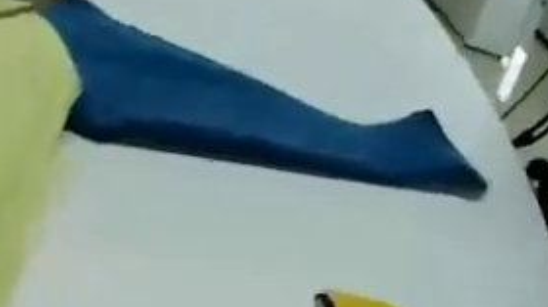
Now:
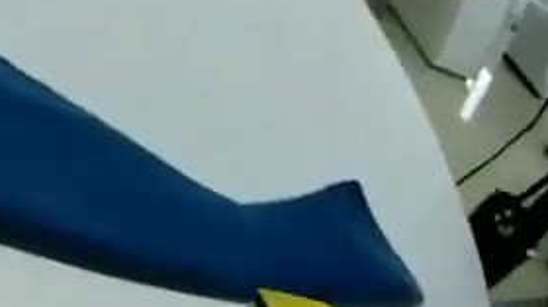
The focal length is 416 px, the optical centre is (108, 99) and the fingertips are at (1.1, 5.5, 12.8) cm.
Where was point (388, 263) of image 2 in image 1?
[460, 160]
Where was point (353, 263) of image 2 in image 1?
[436, 161]
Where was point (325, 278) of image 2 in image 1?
[420, 171]
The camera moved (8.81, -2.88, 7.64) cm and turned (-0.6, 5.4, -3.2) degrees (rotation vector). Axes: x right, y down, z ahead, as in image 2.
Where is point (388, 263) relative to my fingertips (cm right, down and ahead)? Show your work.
Same point in image 1: (460, 160)
Lens distortion: too large to triangulate
Depth by eye ~ 16.8 cm
Right of the camera ~ 14.6 cm
Down from the camera ~ 8.5 cm
Offset = (right, down, depth) - fingertips = (14.6, 8.5, 16.8) - (1.1, 5.5, 12.8) = (13.5, 3.0, 4.0) cm
Between the fingers? no
